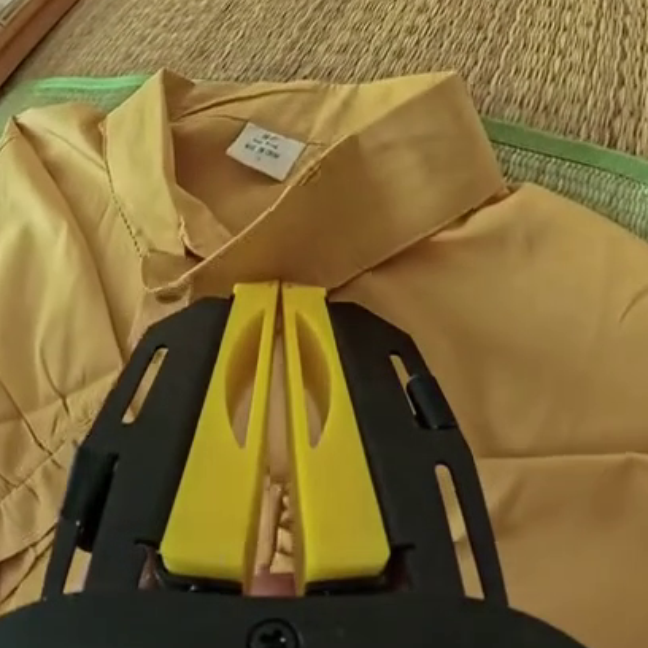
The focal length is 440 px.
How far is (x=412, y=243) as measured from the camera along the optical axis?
178 mm

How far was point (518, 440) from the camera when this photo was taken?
0.159 metres

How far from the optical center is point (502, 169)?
20.4cm

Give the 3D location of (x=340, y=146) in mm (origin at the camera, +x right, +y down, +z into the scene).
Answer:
(7, -68, 164)

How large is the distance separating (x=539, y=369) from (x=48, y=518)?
0.823ft

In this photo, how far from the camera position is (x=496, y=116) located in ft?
0.707

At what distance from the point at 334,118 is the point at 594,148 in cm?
13.9

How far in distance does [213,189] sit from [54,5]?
0.476 m

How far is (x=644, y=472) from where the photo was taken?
0.442ft

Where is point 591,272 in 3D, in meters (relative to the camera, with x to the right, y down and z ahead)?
(0.111, -0.020, 0.165)

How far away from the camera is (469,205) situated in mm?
178

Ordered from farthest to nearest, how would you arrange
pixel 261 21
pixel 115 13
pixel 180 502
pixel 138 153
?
pixel 115 13, pixel 261 21, pixel 138 153, pixel 180 502

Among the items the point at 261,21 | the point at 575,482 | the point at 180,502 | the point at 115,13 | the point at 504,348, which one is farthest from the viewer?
the point at 115,13

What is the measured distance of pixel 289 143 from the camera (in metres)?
0.230

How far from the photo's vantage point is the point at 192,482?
0.069 metres

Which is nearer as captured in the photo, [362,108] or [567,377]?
[567,377]

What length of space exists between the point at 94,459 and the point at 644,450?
17.9 centimetres

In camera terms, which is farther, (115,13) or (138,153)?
(115,13)

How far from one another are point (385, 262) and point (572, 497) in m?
0.117

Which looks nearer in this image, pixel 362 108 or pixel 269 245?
pixel 269 245

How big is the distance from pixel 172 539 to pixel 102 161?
10.24 inches

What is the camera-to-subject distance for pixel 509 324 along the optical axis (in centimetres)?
17.4

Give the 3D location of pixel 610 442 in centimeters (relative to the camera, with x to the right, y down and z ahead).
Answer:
(10.9, 4.5, 14.7)
